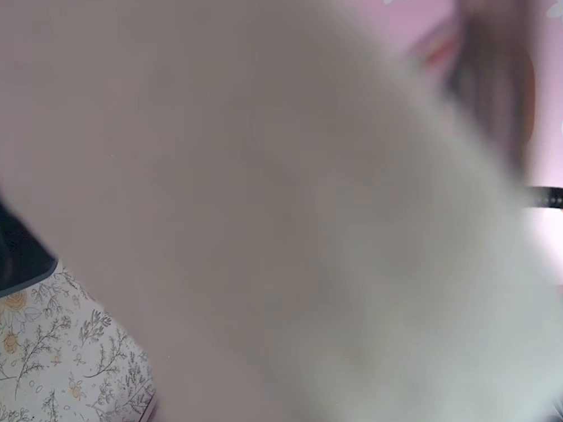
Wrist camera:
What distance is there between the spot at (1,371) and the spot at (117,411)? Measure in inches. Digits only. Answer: 7.5
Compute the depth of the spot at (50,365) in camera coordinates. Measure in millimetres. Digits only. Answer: 420
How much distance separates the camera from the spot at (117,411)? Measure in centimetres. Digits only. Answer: 50.4
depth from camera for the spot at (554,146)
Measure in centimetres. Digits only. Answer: 67.2
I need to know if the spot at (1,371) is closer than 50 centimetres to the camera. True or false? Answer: true
